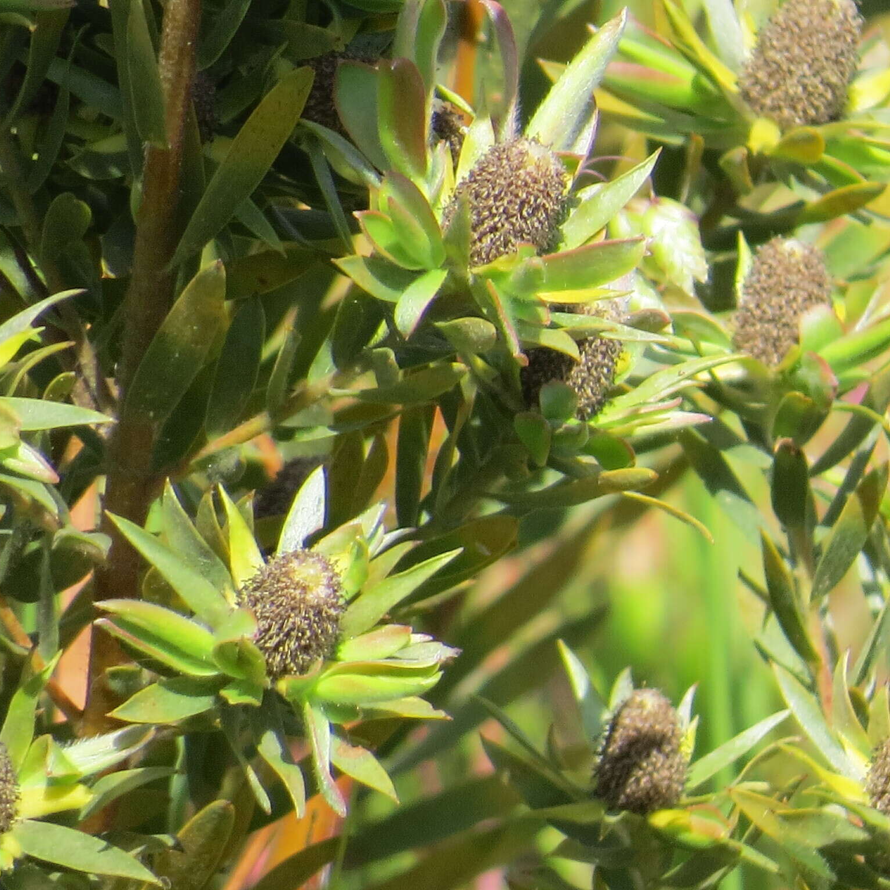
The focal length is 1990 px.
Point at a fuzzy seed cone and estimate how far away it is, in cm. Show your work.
Pixel: (295, 610)
Opposite edges: (290, 673), (298, 551)
Span in the image = √((298 - 290)² + (673 - 551)²) = 122 px
Real span ≈ 1.5 cm
Distance = focal length · real span / span in the image = 1990 · 1.5 / 122 = 24.5 cm
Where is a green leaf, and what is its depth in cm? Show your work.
Pixel: (246, 160)
Opposite edges: (175, 265), (307, 68)
Span in the image = √((307 - 175)² + (265 - 68)²) = 237 px
Real span ≈ 3.0 cm
Distance = focal length · real span / span in the image = 1990 · 3.0 / 237 = 25.2 cm
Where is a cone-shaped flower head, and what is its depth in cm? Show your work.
Pixel: (513, 200)
Opposite edges: (474, 265), (544, 146)
Span in the image = √((544 - 474)² + (265 - 146)²) = 138 px
Real span ≈ 1.7 cm
Distance = focal length · real span / span in the image = 1990 · 1.7 / 138 = 24.5 cm
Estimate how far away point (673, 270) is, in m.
0.311
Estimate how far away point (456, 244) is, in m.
0.239
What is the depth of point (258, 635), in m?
0.244
